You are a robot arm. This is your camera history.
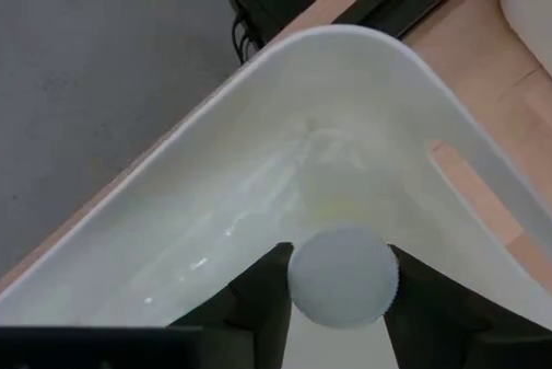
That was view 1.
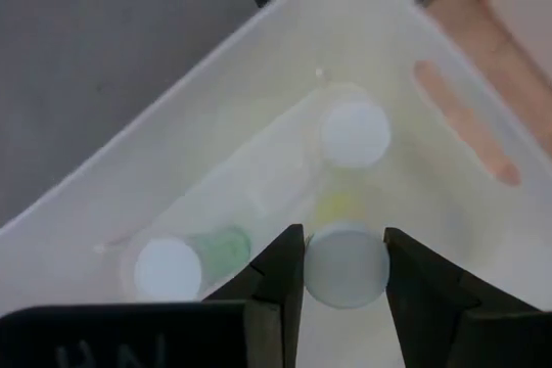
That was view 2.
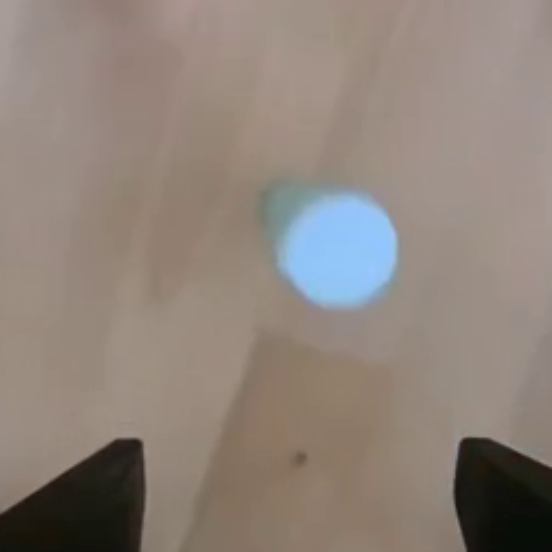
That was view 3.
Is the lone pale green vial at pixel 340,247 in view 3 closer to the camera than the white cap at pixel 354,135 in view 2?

Nope.

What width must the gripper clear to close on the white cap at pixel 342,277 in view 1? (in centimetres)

Roughly 2.6 centimeters.

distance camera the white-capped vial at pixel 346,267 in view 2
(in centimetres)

Roughly 9.6 centimeters.

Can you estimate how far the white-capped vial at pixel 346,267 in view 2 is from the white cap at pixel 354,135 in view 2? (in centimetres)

Roughly 5.0 centimeters.

